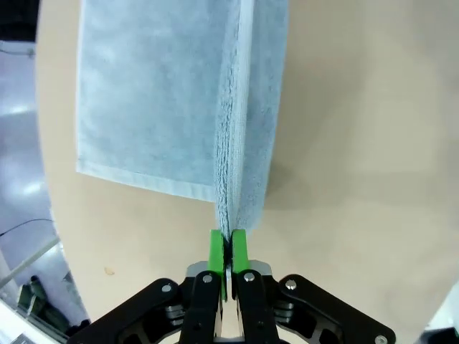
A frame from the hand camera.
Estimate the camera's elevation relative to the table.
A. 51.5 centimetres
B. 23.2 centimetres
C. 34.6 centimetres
B
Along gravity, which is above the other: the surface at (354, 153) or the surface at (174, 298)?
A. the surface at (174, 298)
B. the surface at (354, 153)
A
